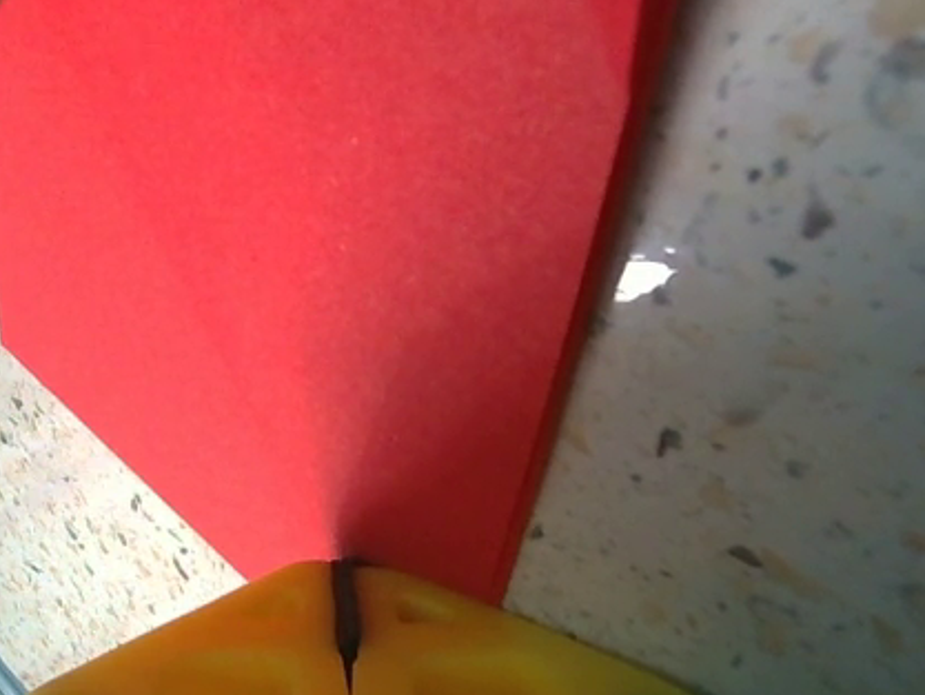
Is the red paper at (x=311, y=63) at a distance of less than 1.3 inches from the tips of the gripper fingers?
Nope

